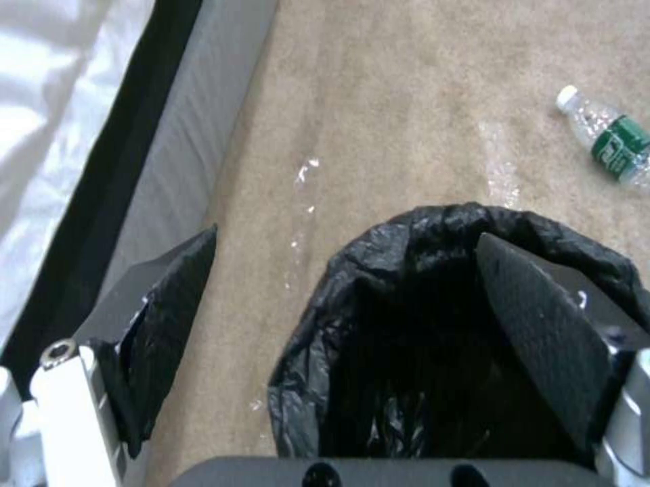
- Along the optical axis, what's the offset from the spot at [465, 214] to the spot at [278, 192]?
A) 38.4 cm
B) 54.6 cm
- A)
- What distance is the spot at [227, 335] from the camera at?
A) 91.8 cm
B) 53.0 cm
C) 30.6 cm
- B)
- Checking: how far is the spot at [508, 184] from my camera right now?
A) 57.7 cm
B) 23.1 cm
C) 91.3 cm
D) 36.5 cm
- A)
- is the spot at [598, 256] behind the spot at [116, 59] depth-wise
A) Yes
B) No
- B)
